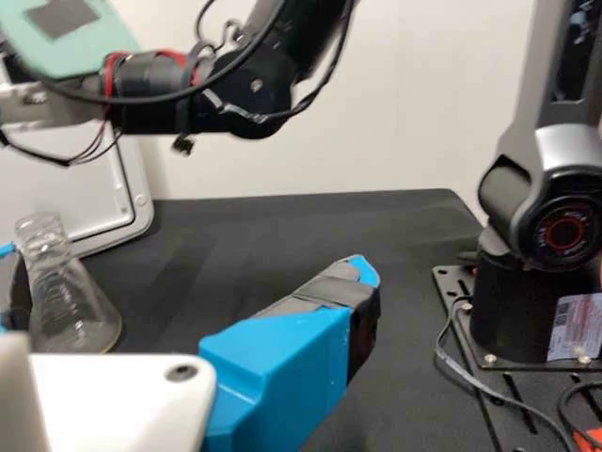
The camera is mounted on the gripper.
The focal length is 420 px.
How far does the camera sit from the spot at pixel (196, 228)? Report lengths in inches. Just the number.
26.6
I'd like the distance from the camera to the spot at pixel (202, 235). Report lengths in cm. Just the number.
64.7
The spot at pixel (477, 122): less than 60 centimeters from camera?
no
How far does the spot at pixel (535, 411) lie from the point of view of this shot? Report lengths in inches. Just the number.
11.6
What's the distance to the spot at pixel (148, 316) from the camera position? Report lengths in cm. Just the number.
45.5
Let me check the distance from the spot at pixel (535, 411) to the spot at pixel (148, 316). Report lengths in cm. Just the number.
36.4
